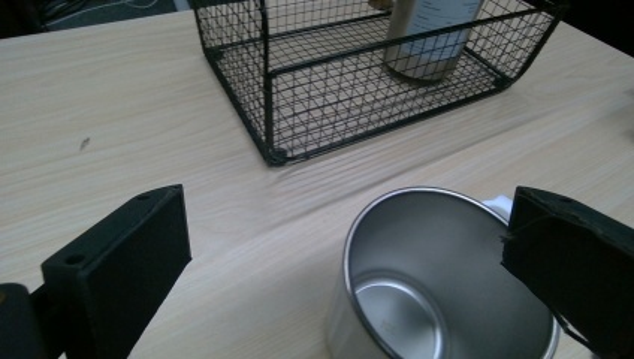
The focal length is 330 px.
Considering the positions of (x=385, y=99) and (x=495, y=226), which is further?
(x=385, y=99)

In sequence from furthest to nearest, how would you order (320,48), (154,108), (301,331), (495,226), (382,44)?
(320,48) > (154,108) > (382,44) > (301,331) > (495,226)

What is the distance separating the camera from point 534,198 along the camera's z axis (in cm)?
7.3

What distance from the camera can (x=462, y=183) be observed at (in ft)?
0.969

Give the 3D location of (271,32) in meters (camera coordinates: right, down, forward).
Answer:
(-0.061, -0.197, 0.433)

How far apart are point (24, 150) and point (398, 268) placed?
32.7 cm

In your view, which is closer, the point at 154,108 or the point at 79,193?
the point at 79,193

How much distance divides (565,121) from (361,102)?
23.4 centimetres

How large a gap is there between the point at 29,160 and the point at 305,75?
0.273m

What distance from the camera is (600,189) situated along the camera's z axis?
0.304 m

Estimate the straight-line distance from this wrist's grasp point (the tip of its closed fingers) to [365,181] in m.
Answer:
0.178

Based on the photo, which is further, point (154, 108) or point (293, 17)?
point (293, 17)

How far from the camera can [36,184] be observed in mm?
260

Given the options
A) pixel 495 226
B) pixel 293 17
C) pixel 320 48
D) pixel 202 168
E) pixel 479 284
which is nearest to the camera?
pixel 495 226

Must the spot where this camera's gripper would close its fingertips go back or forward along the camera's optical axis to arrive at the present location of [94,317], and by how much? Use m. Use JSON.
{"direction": "back", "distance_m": 0.057}

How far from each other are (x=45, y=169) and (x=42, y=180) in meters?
0.011

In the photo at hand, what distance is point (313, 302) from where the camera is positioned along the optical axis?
0.221 m

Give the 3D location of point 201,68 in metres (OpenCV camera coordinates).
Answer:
(-0.134, -0.129, 0.373)

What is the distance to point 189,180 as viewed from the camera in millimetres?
275

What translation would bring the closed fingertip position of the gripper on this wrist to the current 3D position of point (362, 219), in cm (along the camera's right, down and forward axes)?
(1.1, 1.0, 3.2)

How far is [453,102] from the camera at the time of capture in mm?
358

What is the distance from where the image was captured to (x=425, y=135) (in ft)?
1.087

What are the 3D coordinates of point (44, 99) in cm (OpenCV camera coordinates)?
(-27.3, -8.0, 32.2)

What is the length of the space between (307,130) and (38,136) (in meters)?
0.245

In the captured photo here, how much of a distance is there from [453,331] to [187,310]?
17.0cm

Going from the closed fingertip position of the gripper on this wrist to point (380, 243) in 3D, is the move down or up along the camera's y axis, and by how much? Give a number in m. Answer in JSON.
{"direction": "down", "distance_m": 0.030}

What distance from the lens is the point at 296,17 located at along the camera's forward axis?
0.463m
